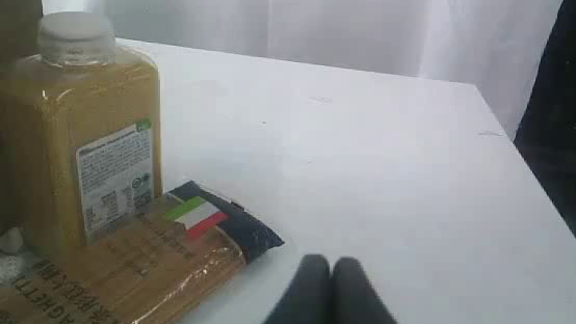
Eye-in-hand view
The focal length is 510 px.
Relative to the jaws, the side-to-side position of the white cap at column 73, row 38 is 5.7 in left.
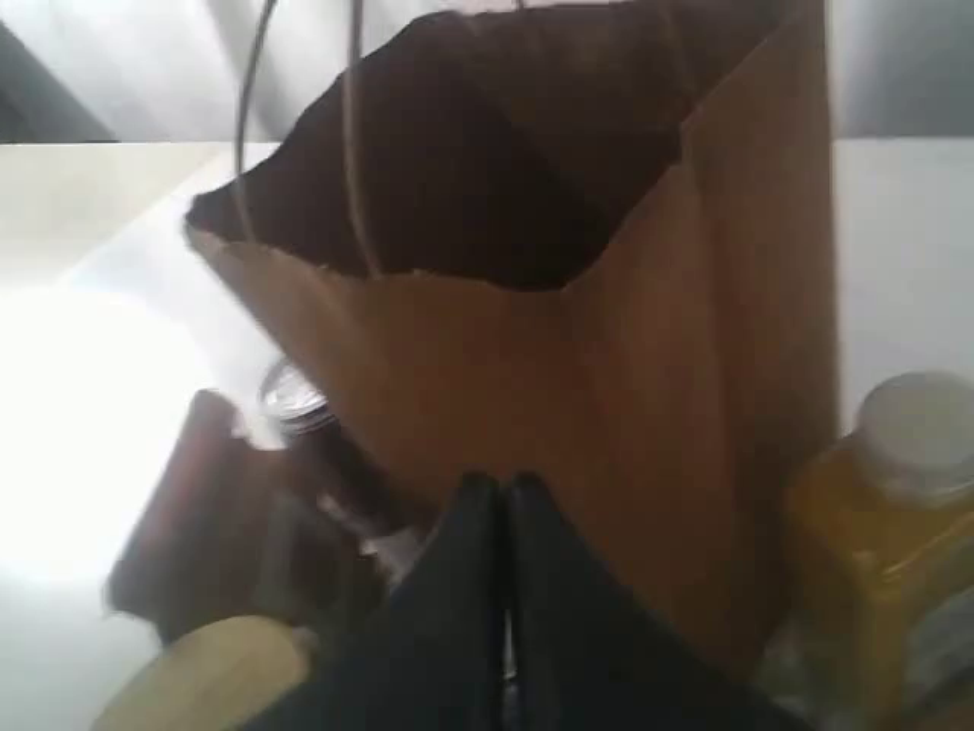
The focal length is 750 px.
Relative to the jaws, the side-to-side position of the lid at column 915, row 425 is 5.9 in right.
